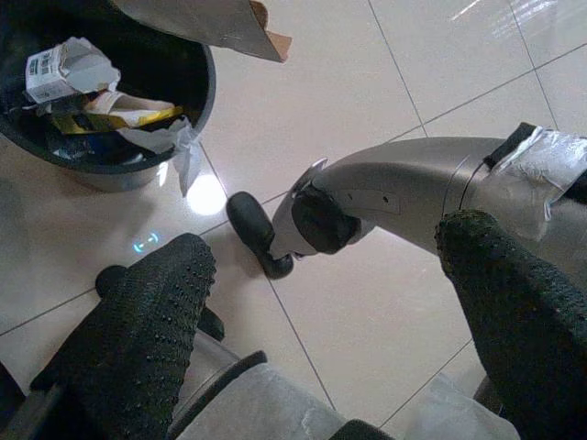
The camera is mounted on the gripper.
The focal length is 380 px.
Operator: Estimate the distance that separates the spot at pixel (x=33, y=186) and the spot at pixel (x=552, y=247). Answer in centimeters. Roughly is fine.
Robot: 63
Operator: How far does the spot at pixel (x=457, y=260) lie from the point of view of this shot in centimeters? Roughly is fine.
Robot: 9
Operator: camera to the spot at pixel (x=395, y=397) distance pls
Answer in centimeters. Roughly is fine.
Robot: 78
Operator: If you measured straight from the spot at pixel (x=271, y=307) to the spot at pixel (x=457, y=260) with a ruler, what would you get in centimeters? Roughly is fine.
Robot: 61
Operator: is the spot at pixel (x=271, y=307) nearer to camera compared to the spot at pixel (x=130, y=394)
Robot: Nope.
